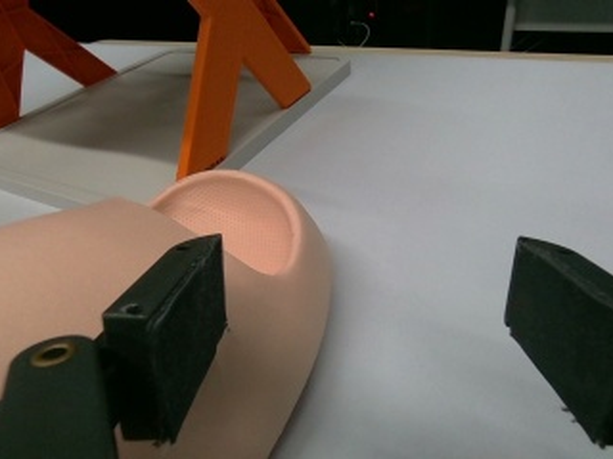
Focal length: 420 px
Please tell me the depth of the grey base plate @ (x=112, y=119) as seen from the camera. (in mm) Tell me briefly.
Looks like 349 millimetres.
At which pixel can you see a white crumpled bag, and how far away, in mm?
I can't spot any white crumpled bag.
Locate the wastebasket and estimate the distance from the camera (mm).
This photo doesn't show any wastebasket.
